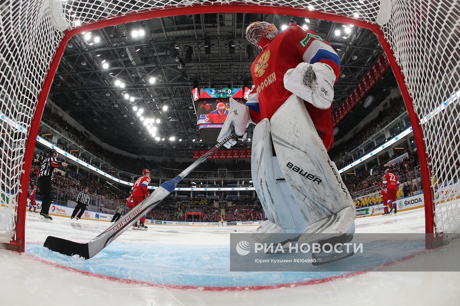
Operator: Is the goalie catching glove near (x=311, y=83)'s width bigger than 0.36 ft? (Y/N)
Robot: Y
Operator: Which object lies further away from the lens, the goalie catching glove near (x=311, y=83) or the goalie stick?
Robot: goalie stick
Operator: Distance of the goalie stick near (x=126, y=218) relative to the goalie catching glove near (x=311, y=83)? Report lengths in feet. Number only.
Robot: 4.0
